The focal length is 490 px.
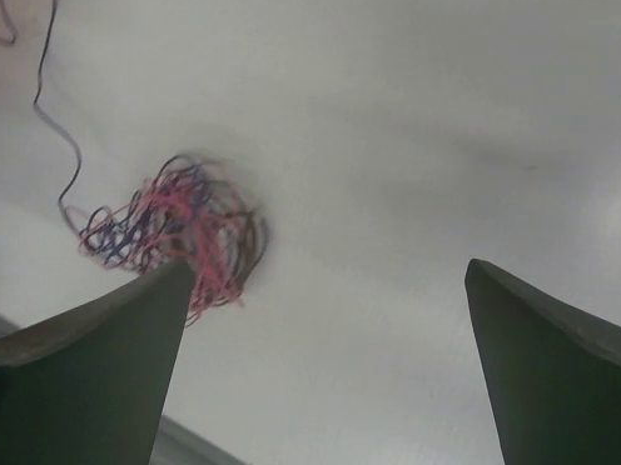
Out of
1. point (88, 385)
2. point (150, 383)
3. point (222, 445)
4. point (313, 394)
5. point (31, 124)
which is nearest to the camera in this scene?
point (88, 385)

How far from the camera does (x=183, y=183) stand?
0.330 m

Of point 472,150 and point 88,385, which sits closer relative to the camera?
point 88,385

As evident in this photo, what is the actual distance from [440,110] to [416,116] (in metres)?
0.013

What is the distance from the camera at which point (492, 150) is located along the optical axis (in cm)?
24.8

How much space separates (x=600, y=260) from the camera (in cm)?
23.3

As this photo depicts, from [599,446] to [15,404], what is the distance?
89 mm

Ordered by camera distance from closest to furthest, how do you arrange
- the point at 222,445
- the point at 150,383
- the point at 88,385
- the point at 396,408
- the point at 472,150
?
the point at 88,385 → the point at 150,383 → the point at 472,150 → the point at 396,408 → the point at 222,445

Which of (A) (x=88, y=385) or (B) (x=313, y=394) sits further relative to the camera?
(B) (x=313, y=394)

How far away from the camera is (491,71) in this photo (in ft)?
0.794

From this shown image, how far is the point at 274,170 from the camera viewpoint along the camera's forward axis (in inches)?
12.12

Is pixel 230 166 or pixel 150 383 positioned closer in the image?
pixel 150 383

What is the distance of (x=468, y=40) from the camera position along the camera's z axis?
0.245 m

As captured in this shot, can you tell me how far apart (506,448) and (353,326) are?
7.24 inches

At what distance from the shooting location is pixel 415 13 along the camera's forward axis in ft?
0.834

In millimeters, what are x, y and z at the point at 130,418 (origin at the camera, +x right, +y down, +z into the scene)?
(-40, 41, 110)

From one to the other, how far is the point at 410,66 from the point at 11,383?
24.0cm

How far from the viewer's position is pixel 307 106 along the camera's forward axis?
0.291 m

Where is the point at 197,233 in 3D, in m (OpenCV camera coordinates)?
(-0.073, 0.000, 0.318)

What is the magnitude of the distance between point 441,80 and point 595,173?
3.52 inches

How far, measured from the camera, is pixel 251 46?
0.991 ft

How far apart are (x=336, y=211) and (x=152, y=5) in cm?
19.2

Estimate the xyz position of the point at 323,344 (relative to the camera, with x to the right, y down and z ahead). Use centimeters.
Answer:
(0.9, 7.1, 31.3)
